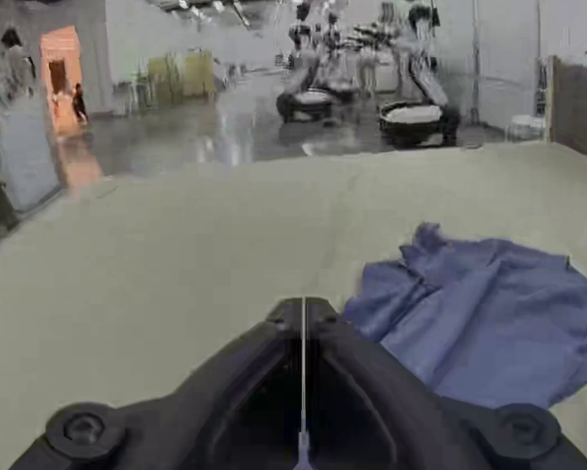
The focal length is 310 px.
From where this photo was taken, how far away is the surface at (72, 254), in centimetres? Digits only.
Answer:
61.3
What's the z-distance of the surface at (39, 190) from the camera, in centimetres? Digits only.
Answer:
208.1
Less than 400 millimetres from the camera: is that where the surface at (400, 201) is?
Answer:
No
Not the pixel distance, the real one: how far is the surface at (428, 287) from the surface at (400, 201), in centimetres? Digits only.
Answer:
32.6
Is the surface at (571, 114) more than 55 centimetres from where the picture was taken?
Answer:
Yes
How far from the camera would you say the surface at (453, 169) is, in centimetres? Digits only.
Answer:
88.6
